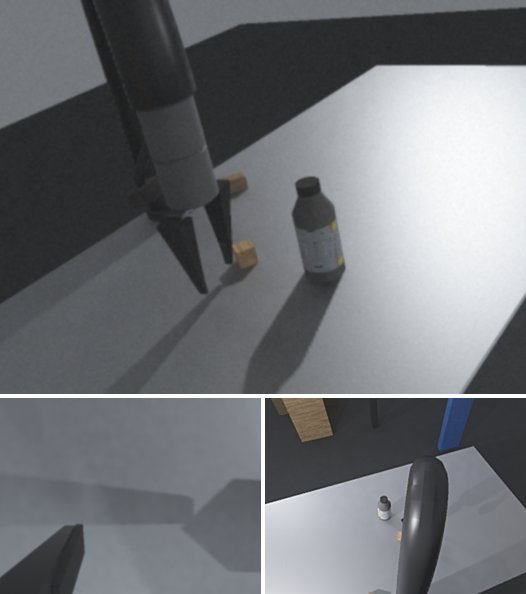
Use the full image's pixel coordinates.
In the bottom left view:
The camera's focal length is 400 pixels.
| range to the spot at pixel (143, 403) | 13.1 cm |
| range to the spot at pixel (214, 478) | 14.0 cm |
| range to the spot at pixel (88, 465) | 13.9 cm |
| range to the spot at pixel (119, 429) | 13.5 cm |
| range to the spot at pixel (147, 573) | 15.4 cm |
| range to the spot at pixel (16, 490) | 14.4 cm |
